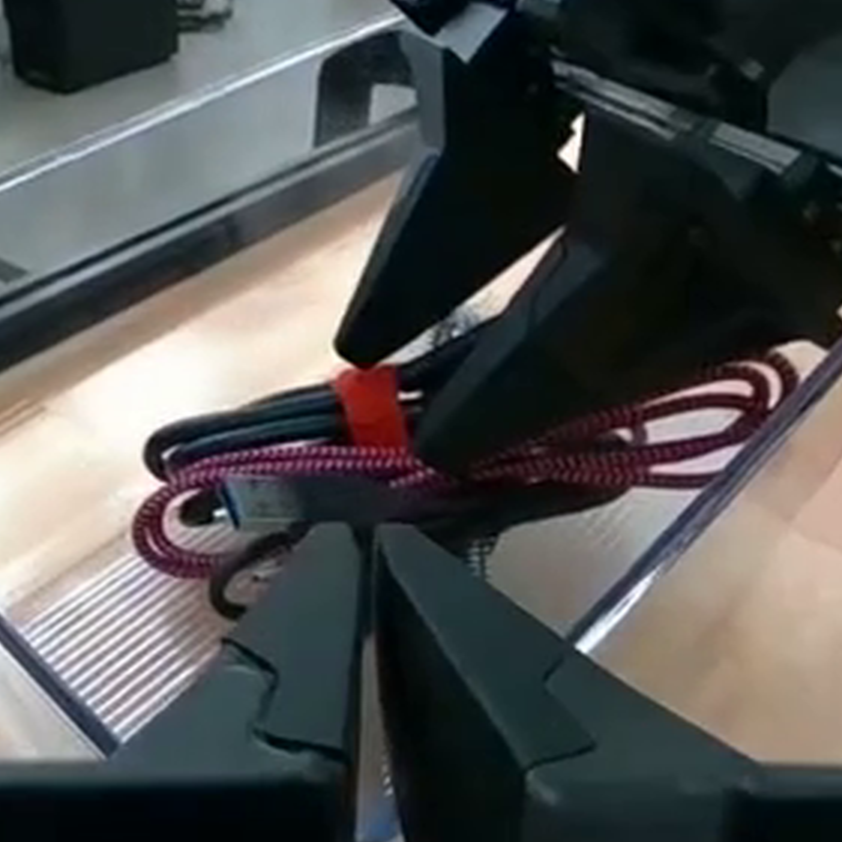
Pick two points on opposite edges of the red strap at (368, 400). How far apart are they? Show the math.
True size ≈ 1.9 cm
Edges: (363, 369), (377, 449)
Apparent size = sqrt((377 - 363)^2 + (449 - 369)^2) = 81 px
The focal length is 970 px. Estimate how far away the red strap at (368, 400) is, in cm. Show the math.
Distance from the camera = focal length * true size / apparent size = 970 * 1.9 / 81 = 22.8 cm
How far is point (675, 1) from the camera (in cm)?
18.1
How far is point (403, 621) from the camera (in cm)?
8.7
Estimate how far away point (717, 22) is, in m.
0.175
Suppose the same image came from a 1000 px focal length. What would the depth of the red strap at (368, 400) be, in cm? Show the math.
Distance from the camera = focal length * true size / apparent size = 1000 * 1.9 / 81 = 23.5 cm
